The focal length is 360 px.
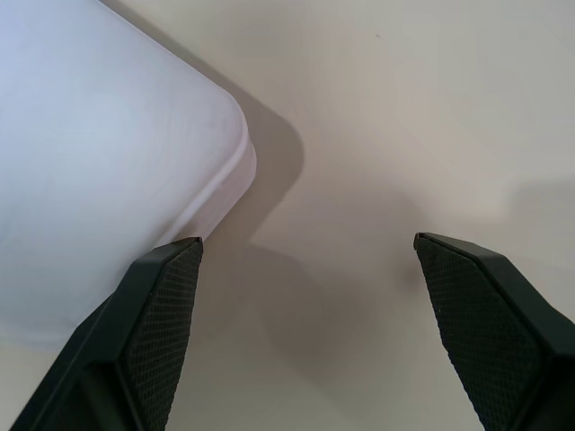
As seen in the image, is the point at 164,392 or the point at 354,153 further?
the point at 354,153

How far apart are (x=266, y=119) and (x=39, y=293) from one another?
0.081 metres

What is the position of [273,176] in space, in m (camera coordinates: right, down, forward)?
(-0.003, -0.013, 0.117)

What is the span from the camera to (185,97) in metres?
0.093

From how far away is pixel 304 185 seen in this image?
116 mm

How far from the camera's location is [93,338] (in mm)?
58

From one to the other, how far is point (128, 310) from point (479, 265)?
0.068 meters

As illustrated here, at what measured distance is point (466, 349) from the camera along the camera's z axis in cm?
7.5

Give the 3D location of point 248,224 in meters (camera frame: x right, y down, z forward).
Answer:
(-0.011, 0.003, 0.114)

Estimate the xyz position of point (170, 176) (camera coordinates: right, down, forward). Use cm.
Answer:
(-2.8, -0.9, 8.7)

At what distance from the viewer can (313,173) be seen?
116mm

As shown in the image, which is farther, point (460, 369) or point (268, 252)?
point (268, 252)

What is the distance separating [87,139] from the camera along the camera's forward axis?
8.9cm

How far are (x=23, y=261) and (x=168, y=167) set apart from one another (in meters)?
0.044

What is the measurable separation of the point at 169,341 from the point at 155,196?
1.35 inches

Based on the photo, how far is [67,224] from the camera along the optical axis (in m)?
0.084

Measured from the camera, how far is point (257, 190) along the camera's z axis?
0.381 feet

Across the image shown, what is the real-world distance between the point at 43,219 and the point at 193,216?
36 mm

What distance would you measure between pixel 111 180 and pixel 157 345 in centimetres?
4.2

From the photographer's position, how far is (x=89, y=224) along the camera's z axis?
8.4cm

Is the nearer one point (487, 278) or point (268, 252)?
point (487, 278)
